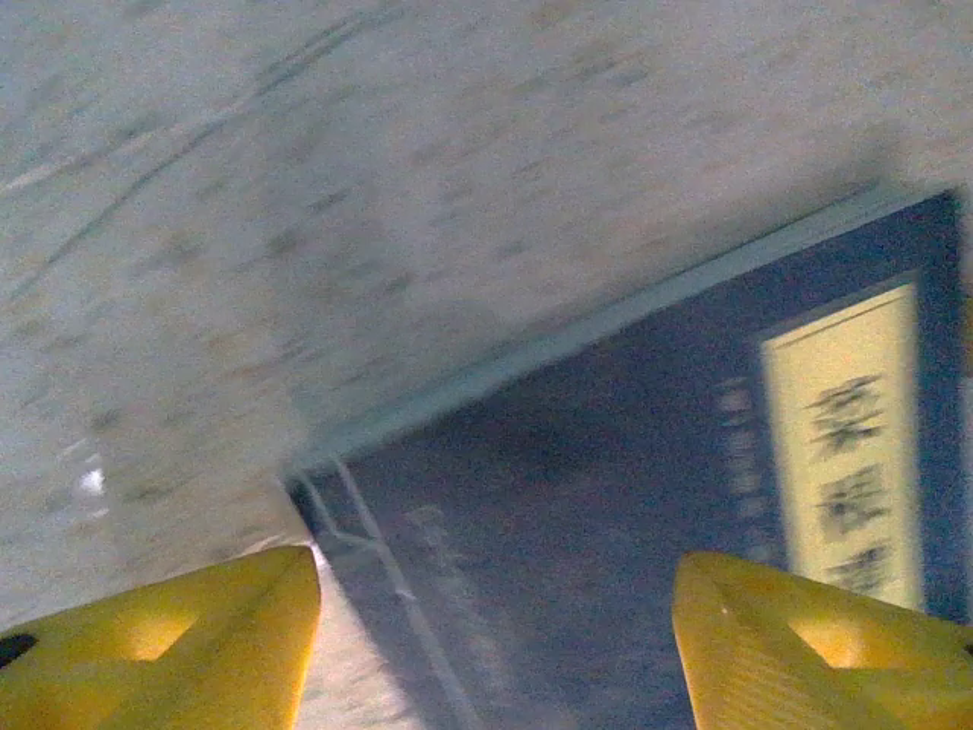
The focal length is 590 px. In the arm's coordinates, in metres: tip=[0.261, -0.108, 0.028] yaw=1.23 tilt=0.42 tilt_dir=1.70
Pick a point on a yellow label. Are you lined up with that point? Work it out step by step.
Yellow label: pixel (843, 368)
Where the gripper would land: (468, 538)
Error right in the picture ≈ 0.076 m
Error up in the picture ≈ 0.026 m
Picture right, in the arm's axes = (cos(yaw), sin(yaw)) = (cos(1.23), sin(1.23)) = (0.334, 0.942)
Picture up, in the arm's axes = (-sin(yaw), cos(yaw)) = (-0.942, 0.334)
Move = error right · picture right + error up · picture up = 0.076 · (0.334, 0.942) + 0.026 · (-0.942, 0.334) = (0.001, 0.080) m
Goal = tip + move = (0.261, -0.108) + (0.001, 0.080) = (0.262, -0.028) m
Distance to move = √(0.001² + 0.080²) = 0.080 m
Lined up (within 0.02 m)? 0.080 ≥ 0.02, so no
